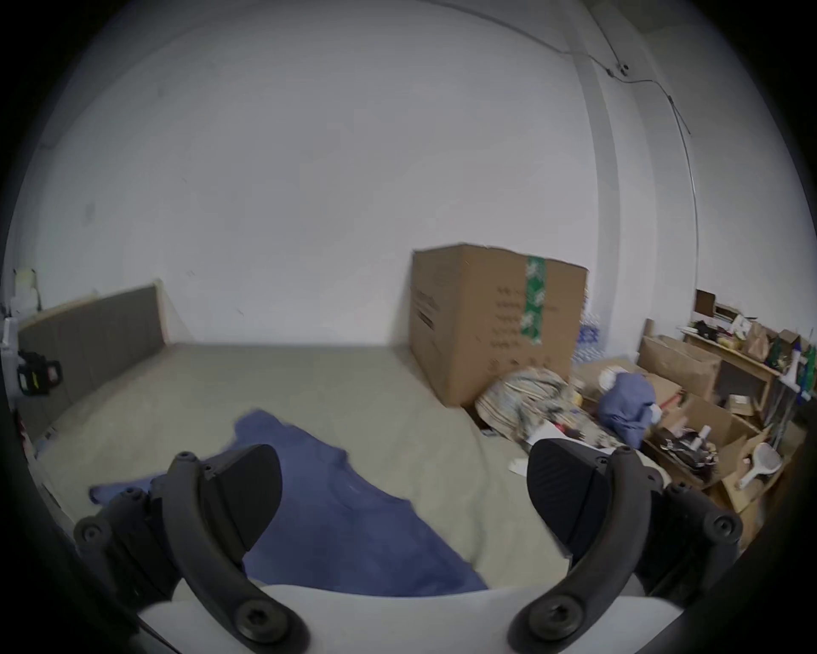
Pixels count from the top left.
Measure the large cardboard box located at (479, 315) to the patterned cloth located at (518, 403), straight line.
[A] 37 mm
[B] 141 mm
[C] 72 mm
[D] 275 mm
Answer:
[D]
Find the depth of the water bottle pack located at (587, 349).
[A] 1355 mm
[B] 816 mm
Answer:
[A]
